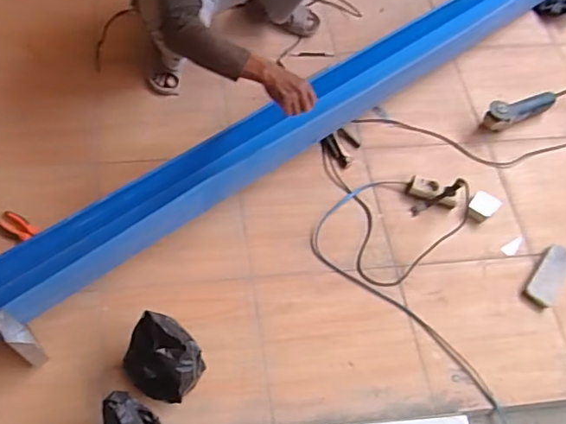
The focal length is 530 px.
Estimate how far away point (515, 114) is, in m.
1.59
